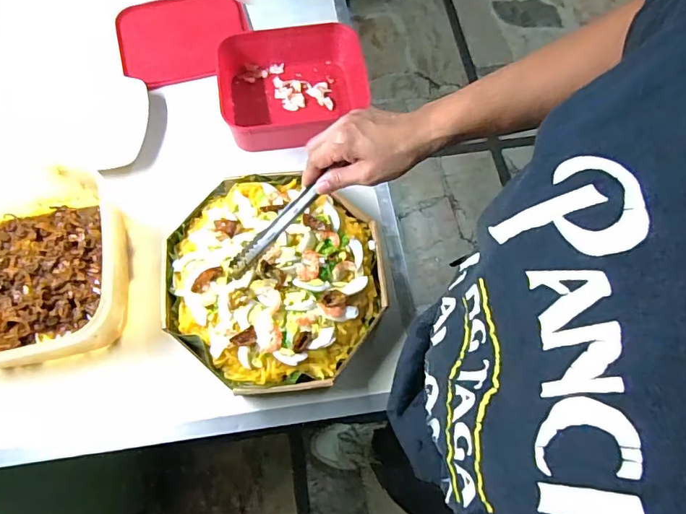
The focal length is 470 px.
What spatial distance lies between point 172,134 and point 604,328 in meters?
0.614

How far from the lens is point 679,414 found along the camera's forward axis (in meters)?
0.178

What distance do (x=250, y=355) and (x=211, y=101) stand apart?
393mm

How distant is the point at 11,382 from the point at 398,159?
496mm

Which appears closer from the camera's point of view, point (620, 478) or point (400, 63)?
point (620, 478)

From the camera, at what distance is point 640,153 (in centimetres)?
21.3

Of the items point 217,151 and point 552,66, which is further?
point 217,151

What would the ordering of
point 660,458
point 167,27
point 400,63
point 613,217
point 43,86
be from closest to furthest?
point 660,458
point 613,217
point 43,86
point 167,27
point 400,63

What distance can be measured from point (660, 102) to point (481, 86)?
0.209 metres

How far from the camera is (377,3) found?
1.598 meters

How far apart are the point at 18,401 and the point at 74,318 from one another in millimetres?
105

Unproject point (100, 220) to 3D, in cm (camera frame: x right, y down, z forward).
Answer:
(-30.9, -4.7, 57.0)

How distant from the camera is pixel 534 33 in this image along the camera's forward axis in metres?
1.615

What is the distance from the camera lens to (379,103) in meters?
1.460

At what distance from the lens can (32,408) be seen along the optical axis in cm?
51.6

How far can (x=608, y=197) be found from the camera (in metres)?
0.220

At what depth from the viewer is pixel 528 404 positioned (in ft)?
0.759

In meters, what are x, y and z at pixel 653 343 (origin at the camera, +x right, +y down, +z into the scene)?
(0.115, 0.031, 0.191)

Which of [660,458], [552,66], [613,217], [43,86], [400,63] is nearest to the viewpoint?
[660,458]

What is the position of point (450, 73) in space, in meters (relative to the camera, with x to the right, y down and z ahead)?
(0.347, -0.604, 1.546)

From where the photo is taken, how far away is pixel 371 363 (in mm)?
567

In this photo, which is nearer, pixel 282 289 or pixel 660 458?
pixel 660 458

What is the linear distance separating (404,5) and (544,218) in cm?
161.5
